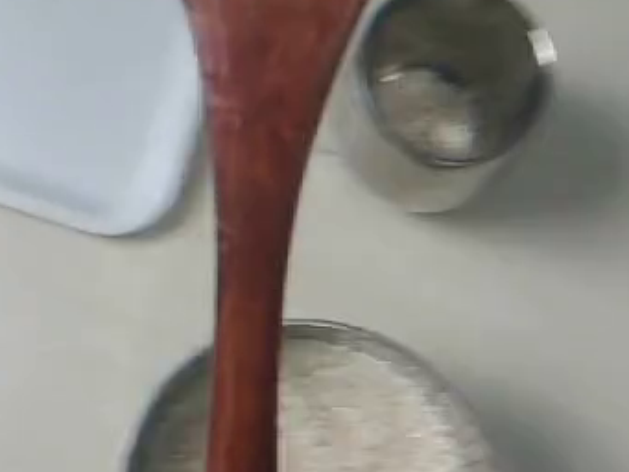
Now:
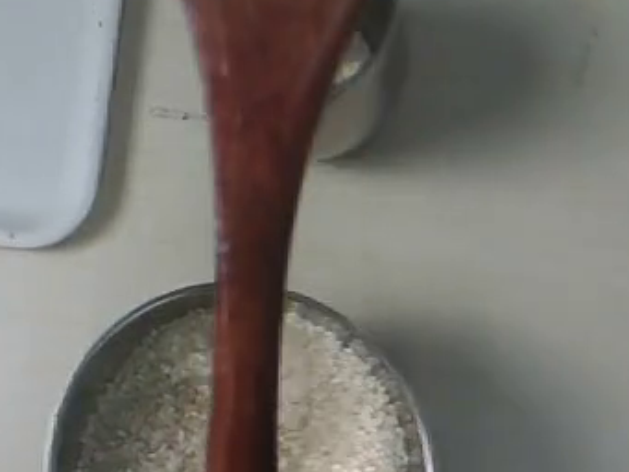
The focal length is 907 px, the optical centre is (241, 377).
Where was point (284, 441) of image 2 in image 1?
out of view
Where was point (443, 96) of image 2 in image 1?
[538, 170]
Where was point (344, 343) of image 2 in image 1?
[428, 400]
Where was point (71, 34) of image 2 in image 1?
[177, 20]
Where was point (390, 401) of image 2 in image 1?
[467, 464]
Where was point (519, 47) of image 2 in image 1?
[615, 139]
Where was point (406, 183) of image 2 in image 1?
[490, 247]
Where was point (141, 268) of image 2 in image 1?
[210, 277]
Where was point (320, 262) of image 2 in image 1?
[393, 307]
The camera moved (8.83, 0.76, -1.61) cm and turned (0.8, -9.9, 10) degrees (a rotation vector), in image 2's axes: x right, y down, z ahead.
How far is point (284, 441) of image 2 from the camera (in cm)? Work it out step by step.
In image 1: out of view, so can't triangulate
Depth by eye ≈ 34.3 cm
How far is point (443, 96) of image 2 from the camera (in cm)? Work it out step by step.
In image 1: (538, 170)
Lens distortion: small
Without the rotation = (538, 170) rotated by (-0.8, 9.9, -10) degrees = (678, 103)
Shift in x = 678 − 443 = 235 px
Pixels from centre = 678 − 241 = 437 px
Depth = (focal length × move right − pixels from centre × move ahead) / shift = (907 × 8.83 − 437 × (-1.61)) / 235 = (8008.81 − (-703.57)) / 235 = 8712.38 / 235 = 37.1 cm
